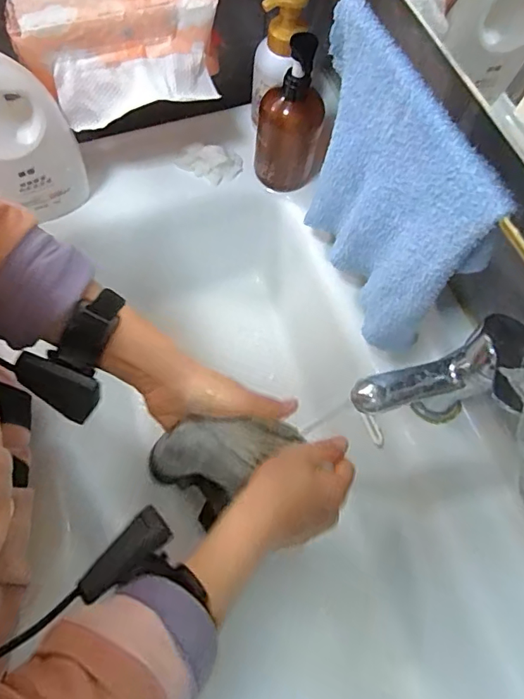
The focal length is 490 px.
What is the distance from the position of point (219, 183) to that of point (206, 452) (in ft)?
1.154

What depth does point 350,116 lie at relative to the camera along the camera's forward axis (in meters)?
0.400

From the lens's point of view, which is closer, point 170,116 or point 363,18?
point 363,18

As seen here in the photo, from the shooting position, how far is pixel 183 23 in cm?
45.9

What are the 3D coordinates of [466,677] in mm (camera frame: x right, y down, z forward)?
(184, 286, 560)

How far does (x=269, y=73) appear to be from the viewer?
1.737 feet

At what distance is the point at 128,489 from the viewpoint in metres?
0.612

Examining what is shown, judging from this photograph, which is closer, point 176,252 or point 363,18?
point 363,18

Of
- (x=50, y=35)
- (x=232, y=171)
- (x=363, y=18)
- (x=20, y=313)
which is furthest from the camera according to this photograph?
(x=232, y=171)

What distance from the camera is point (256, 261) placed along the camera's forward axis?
2.241ft

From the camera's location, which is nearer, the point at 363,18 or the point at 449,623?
the point at 363,18

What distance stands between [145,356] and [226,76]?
0.469m

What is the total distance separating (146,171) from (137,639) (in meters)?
0.498

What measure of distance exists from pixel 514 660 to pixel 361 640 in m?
0.153

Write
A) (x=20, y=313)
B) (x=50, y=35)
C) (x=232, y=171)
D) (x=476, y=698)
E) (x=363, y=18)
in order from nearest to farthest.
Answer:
1. (x=363, y=18)
2. (x=20, y=313)
3. (x=50, y=35)
4. (x=476, y=698)
5. (x=232, y=171)

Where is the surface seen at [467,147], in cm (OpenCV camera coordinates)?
(12.9, -13.0, 30.0)

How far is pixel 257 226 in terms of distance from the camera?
0.646 metres

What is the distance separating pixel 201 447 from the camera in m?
0.441

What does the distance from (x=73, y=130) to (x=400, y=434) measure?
48.5 centimetres

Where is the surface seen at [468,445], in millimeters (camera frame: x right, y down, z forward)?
(201, 82, 543)

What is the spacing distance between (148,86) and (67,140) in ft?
0.363

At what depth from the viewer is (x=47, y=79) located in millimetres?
458

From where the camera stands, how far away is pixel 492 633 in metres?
0.552
